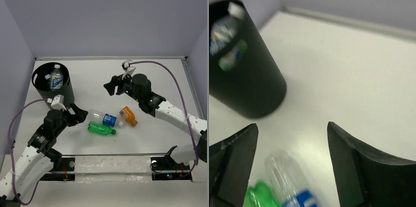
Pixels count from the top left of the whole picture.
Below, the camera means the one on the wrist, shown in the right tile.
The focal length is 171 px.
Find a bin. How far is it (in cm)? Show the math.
Position in the image: (241, 81)
Edge pixels: (209, 93), (254, 24)
Apparent size = √((254 - 209)² + (93 - 24)²) = 82 px
True size ≈ 17.2 cm
Distance = focal length × true size / apparent size = 171 × 17.2 / 82 = 35.9 cm
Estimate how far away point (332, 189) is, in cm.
34.9
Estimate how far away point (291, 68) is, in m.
0.546
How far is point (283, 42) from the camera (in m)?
0.623
